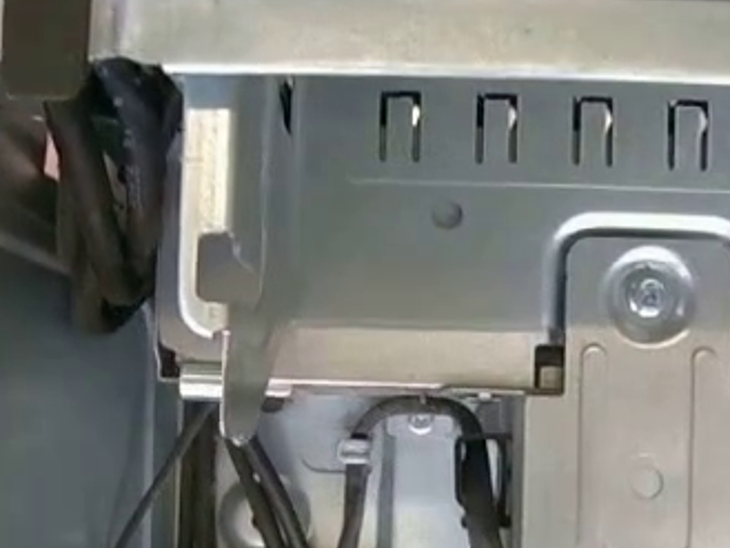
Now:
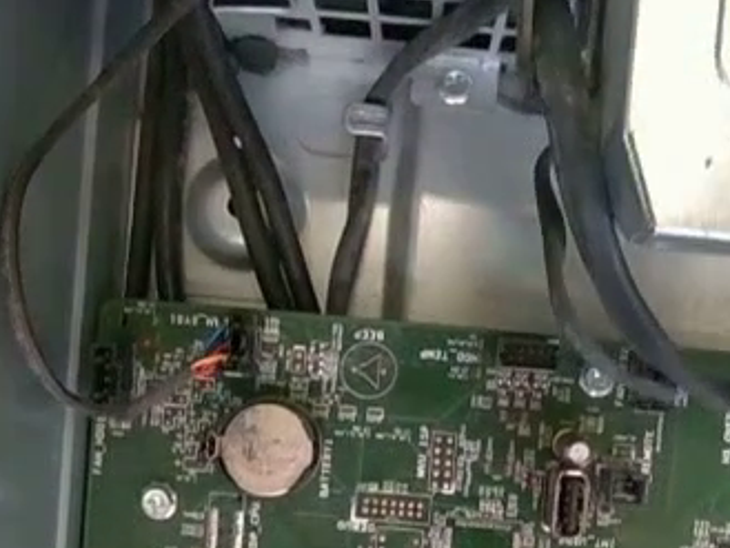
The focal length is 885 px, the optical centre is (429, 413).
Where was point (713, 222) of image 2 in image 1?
out of view
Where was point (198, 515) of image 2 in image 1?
out of view
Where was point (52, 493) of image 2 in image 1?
out of view
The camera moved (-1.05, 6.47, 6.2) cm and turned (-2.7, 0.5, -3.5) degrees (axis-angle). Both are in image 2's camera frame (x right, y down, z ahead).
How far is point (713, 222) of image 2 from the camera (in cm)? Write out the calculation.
Same point in image 1: out of view, so can't triangulate
Estimated depth ≈ 11.3 cm
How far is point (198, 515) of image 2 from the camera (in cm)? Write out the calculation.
Same point in image 1: out of view, so can't triangulate
Estimated depth ≈ 19.5 cm
